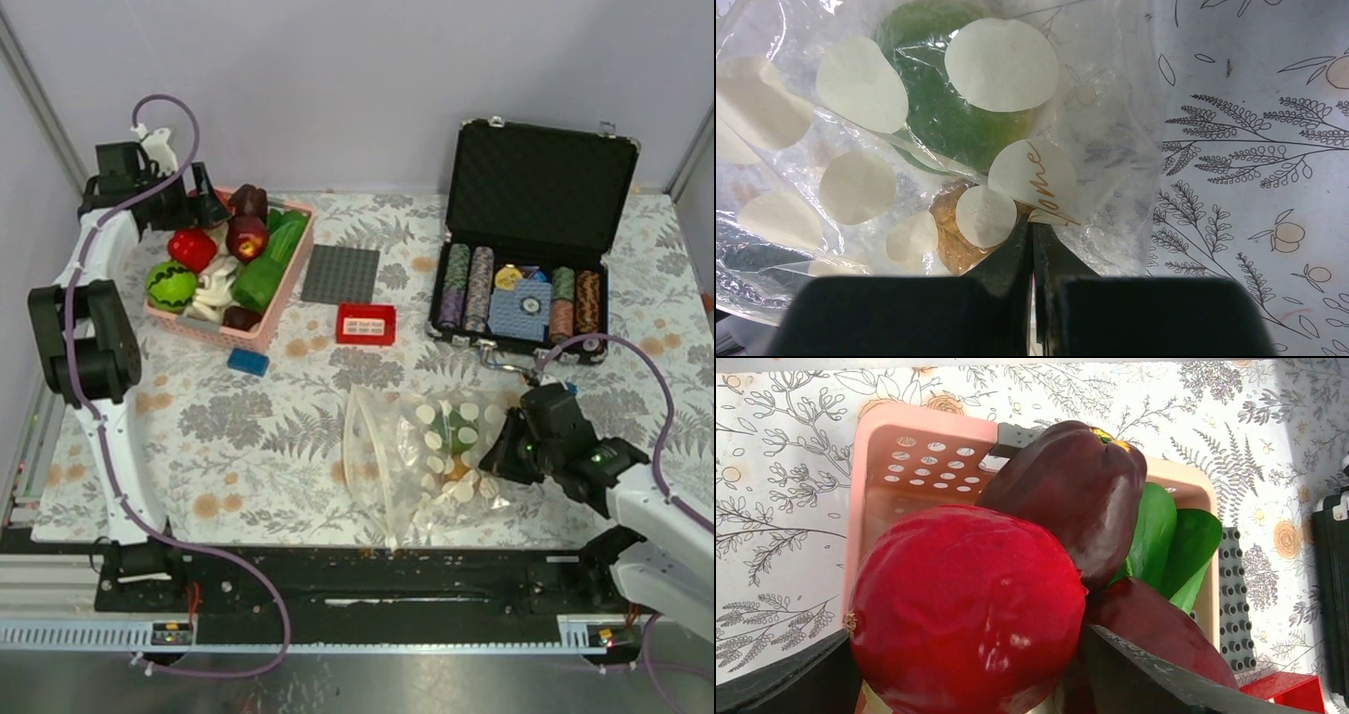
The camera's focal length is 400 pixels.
Which of the red apple located at [966, 613] and the basket located at [911, 442] has the smaller distance to the fingertips?
red apple
